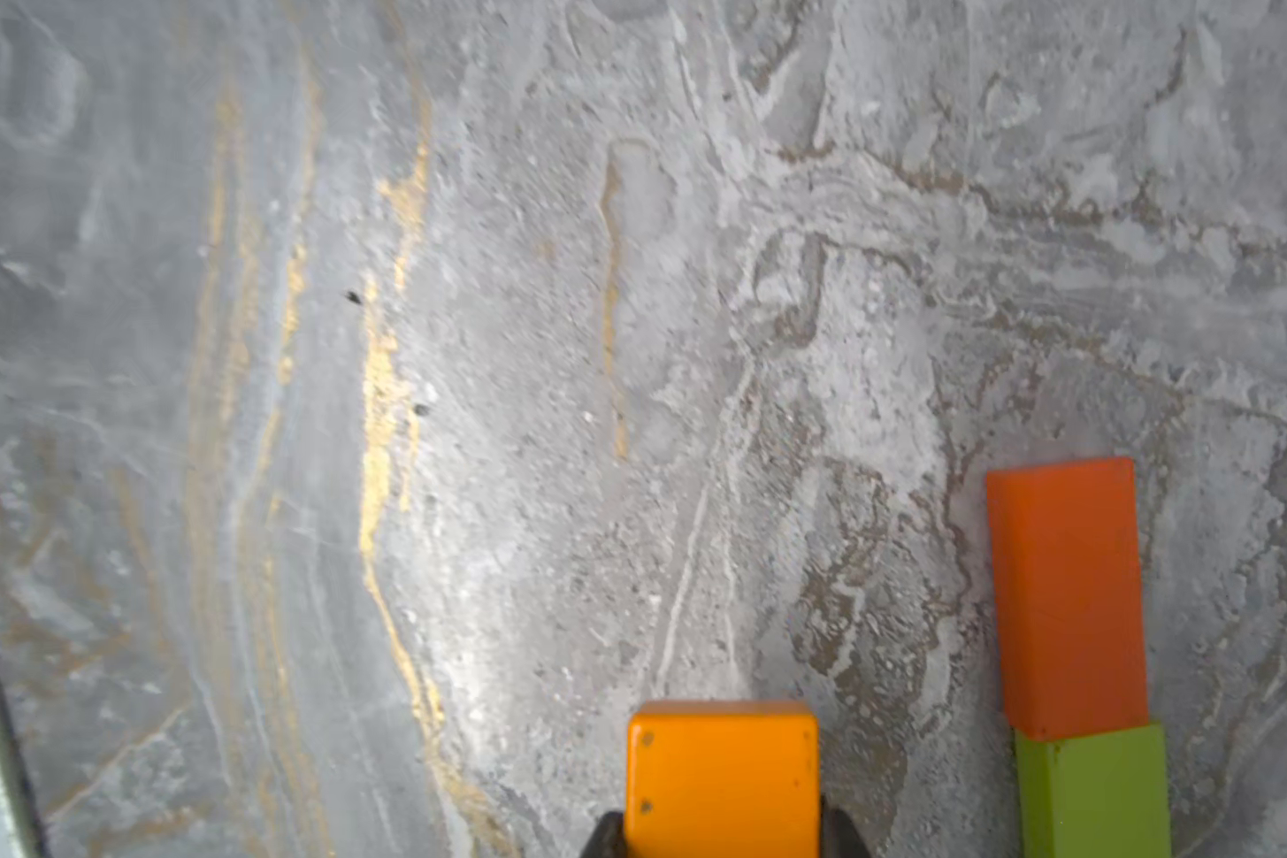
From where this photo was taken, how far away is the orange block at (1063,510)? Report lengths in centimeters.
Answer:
Around 13.8 cm.
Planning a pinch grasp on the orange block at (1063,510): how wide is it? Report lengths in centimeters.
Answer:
Around 3.3 cm.
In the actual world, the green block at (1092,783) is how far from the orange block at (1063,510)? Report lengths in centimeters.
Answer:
Around 6.2 cm.
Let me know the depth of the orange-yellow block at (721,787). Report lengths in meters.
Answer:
Around 0.083 m.
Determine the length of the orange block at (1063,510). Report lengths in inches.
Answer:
Around 2.4 in.
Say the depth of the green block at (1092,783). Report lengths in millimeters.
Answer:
Around 143 mm.
